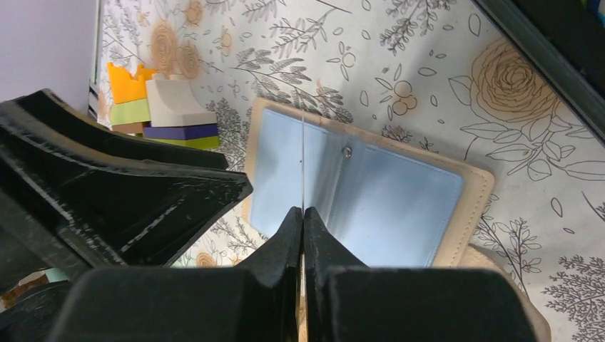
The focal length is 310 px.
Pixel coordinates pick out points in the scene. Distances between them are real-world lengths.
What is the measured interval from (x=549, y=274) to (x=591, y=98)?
0.318 ft

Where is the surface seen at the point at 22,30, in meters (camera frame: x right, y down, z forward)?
(-0.349, -0.177, 0.377)

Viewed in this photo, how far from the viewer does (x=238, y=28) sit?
0.730ft

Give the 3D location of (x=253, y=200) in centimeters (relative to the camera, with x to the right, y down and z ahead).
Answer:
(-4.0, 2.0, 23.7)

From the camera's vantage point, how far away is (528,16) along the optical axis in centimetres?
8.7

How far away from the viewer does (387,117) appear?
17.2 centimetres

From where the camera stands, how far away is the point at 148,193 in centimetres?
16.0

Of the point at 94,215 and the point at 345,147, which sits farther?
the point at 345,147

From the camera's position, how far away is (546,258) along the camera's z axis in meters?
0.141

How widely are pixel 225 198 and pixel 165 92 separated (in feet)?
0.402

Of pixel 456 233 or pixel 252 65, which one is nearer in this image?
pixel 456 233

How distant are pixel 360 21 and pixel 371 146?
0.227 ft

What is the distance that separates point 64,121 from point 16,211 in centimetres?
6.7

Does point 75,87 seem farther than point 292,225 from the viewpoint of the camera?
Yes

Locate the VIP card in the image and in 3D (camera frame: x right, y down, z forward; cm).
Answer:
(302, 157), at (-0.2, -1.1, 19.8)

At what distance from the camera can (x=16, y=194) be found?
131 mm

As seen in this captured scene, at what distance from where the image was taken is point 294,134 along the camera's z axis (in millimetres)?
197

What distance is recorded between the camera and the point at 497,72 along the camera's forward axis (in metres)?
0.137
